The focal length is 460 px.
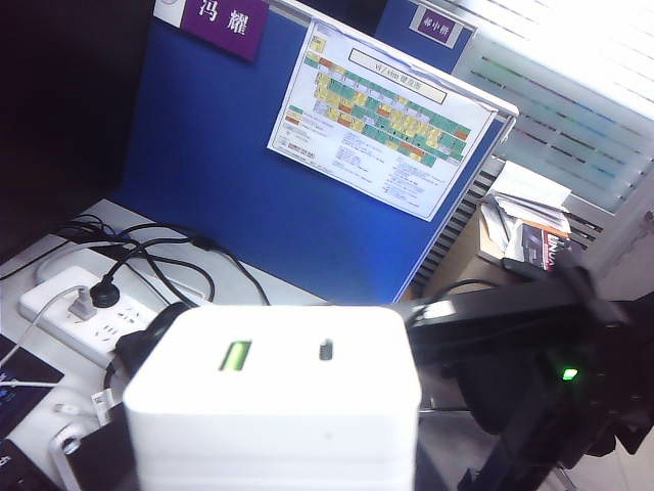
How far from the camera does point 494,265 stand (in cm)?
165.3

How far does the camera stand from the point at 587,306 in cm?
38.2

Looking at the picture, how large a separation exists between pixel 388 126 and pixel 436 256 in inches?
58.93

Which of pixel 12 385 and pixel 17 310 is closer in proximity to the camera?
pixel 12 385

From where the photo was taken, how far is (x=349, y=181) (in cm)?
75.5

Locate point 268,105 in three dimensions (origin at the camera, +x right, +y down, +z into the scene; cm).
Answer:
(-10.5, -22.0, 72.4)

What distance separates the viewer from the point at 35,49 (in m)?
0.362

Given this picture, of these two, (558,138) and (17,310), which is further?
(558,138)

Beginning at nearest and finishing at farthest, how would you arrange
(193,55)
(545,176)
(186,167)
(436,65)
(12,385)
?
1. (12,385)
2. (193,55)
3. (186,167)
4. (436,65)
5. (545,176)

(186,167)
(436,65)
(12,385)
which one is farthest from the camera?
(436,65)

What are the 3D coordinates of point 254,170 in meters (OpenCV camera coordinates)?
(-0.136, -0.129, 0.780)

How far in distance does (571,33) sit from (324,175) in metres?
1.436

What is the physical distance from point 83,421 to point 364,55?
577 millimetres

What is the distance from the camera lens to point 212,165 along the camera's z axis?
792 millimetres

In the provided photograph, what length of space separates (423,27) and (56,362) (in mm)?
1584

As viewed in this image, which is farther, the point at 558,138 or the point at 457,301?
the point at 558,138

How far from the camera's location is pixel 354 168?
0.742 metres

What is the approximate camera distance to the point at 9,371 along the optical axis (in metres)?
0.502

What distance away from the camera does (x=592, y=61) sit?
67.63 inches

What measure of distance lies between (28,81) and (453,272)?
1.648 m

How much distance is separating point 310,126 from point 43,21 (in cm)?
41.0

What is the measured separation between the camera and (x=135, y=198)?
0.856 metres

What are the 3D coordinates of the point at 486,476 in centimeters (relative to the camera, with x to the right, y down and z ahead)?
(17.0, 25.7, 52.3)
